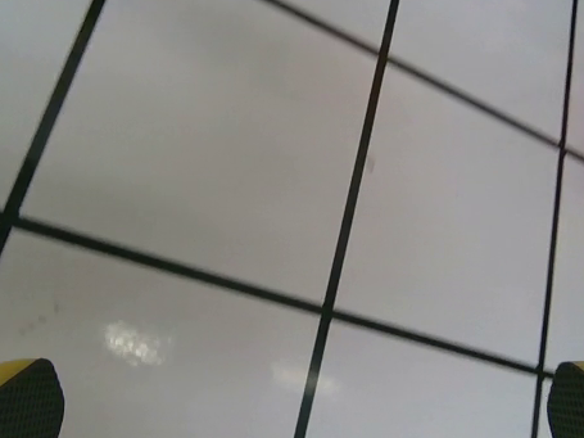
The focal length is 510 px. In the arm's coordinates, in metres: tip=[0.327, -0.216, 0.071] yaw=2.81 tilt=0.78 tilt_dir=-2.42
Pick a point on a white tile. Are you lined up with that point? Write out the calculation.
White tile: pixel (181, 373)
Going straight down, the gripper lands at: (208, 353)
Offset right in the image ≈ -0.008 m
Offset up in the image ≈ -0.006 m
Image right, in the arm's axes = (cos(yaw), sin(yaw)) = (cos(2.81), sin(2.81)) = (-0.946, 0.326)
Image up, in the arm's axes = (-sin(yaw), cos(yaw)) = (-0.326, -0.946)
Move = offset right × image right + offset up × image up = -0.008 × (-0.946, 0.326) + (-0.006) × (-0.326, -0.946) = (0.010, 0.003) m
Target = tip + move = (0.327, -0.216) + (0.010, 0.003) = (0.337, -0.213) m
Distance to move = √(0.010² + 0.003²) = 0.010 m
Lined up (within 0.02 m)? 0.010 < 0.02, so yes
